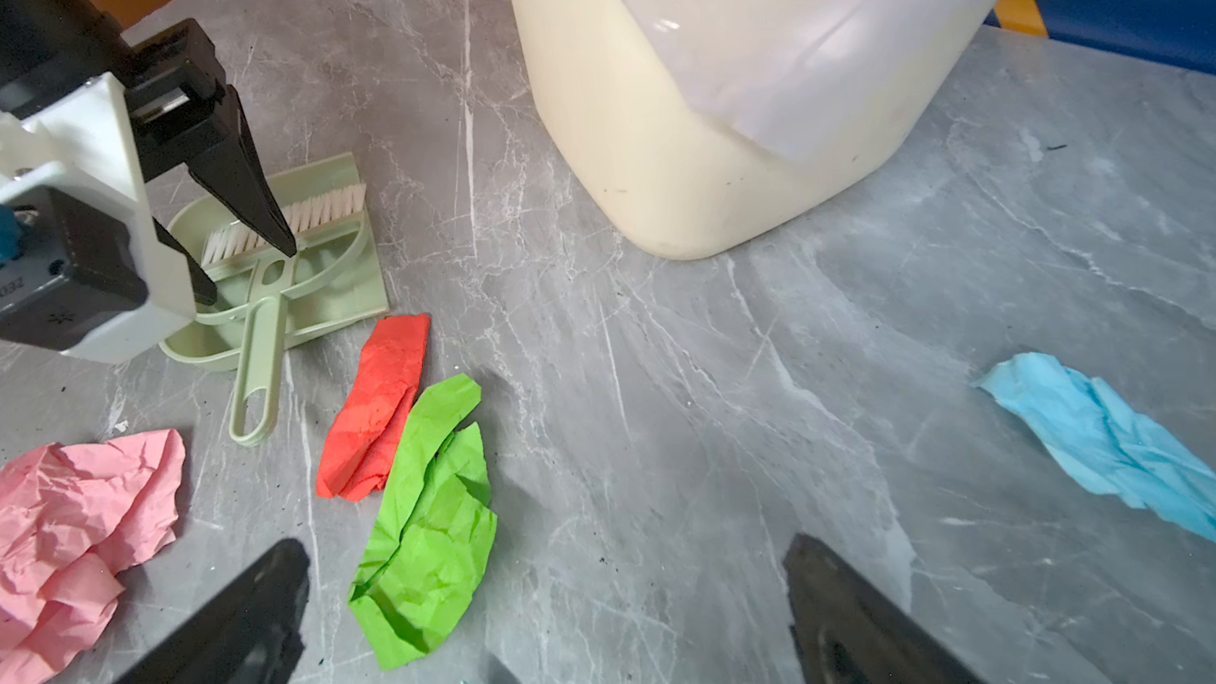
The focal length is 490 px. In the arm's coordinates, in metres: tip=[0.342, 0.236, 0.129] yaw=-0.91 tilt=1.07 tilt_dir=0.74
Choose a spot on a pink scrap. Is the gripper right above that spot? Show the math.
Pink scrap: at (19, 563)
Spot straight below the gripper: (582, 597)
Offset right in the picture ≈ -0.231 m
Offset up in the picture ≈ 0.014 m
Picture right, in the arm's axes = (cos(yaw), sin(yaw)) = (cos(-0.91), sin(-0.91)) = (0.614, -0.790)
Picture up, in the arm's axes = (-sin(yaw), cos(yaw)) = (0.790, 0.614)
Move = offset right * picture right + offset up * picture up = -0.231 * (0.614, -0.790) + 0.014 * (0.790, 0.614) = (-0.131, 0.191) m
New position = tip + move = (0.342, 0.236) + (-0.131, 0.191) = (0.211, 0.427) m
Distance to move = sqrt((-0.131)^2 + 0.191^2) = 0.232 m
Lined up (within 0.02 m)? 0.232 >= 0.02, so no
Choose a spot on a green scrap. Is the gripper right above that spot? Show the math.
Green scrap: at (431, 525)
Spot straight below the gripper: (582, 597)
Offset right in the picture ≈ -0.060 m
Offset up in the picture ≈ 0.024 m
Picture right, in the arm's axes = (cos(yaw), sin(yaw)) = (cos(-0.91), sin(-0.91)) = (0.614, -0.790)
Picture up, in the arm's axes = (-sin(yaw), cos(yaw)) = (0.790, 0.614)
Move = offset right * picture right + offset up * picture up = -0.060 * (0.614, -0.790) + 0.024 * (0.790, 0.614) = (-0.018, 0.062) m
New position = tip + move = (0.342, 0.236) + (-0.018, 0.062) = (0.324, 0.298) m
Distance to move = sqrt((-0.018)^2 + 0.062^2) = 0.065 m
Lined up (within 0.02 m)? 0.065 >= 0.02, so no
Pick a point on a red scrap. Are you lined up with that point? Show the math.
Red scrap: at (379, 405)
Spot straight below the gripper: (582, 597)
Offset right in the picture ≈ -0.091 m
Offset up in the picture ≈ 0.073 m
Picture right, in the arm's axes = (cos(yaw), sin(yaw)) = (cos(-0.91), sin(-0.91)) = (0.614, -0.790)
Picture up, in the arm's axes = (-sin(yaw), cos(yaw)) = (0.790, 0.614)
Move = offset right * picture right + offset up * picture up = -0.091 * (0.614, -0.790) + 0.073 * (0.790, 0.614) = (0.002, 0.117) m
New position = tip + move = (0.342, 0.236) + (0.002, 0.117) = (0.344, 0.353) m
Distance to move = sqrt(0.002^2 + 0.117^2) = 0.117 m
Lined up (within 0.02 m)? 0.117 >= 0.02, so no
